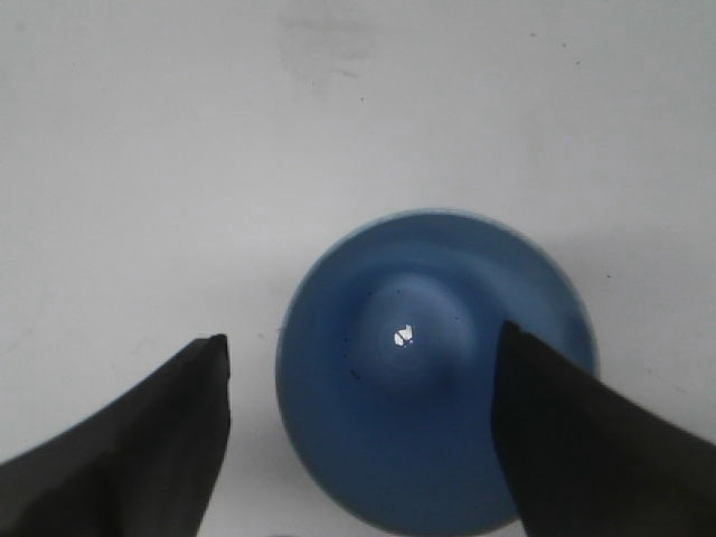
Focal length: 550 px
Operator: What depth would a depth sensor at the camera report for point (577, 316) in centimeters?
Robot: 14.2 cm
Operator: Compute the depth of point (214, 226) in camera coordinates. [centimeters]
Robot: 21.5 cm
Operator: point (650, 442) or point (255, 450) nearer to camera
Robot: point (650, 442)
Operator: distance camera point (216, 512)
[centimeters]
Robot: 20.4 cm
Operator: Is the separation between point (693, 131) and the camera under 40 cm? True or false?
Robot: true
